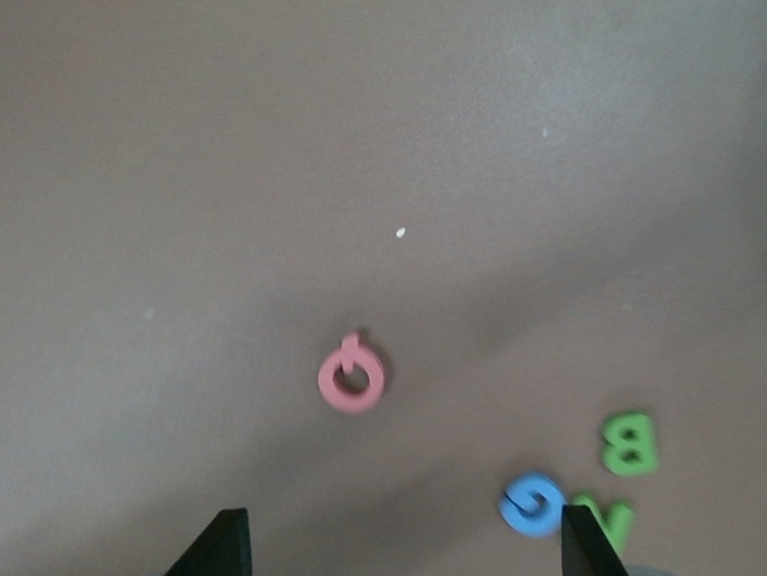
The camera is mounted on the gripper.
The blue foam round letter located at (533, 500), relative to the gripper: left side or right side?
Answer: Right.
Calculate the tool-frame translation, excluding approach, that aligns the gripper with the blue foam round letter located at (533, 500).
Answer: Right: 6.1 centimeters, down: 4.6 centimeters.
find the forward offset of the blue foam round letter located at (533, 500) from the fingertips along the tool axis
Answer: About 10.8 centimeters.
